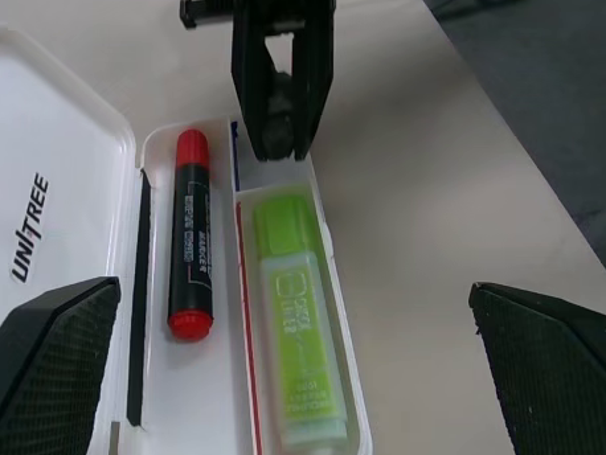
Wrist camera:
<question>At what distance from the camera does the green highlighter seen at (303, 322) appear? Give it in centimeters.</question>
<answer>22 centimeters</answer>
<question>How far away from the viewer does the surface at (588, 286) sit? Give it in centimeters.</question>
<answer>22 centimeters</answer>
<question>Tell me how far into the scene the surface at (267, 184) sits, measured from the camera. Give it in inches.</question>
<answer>11 inches</answer>
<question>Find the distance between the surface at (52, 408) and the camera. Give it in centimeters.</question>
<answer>7 centimeters</answer>
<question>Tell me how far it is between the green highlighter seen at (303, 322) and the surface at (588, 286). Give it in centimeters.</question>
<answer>12 centimeters</answer>
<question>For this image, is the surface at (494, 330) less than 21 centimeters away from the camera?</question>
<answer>Yes</answer>
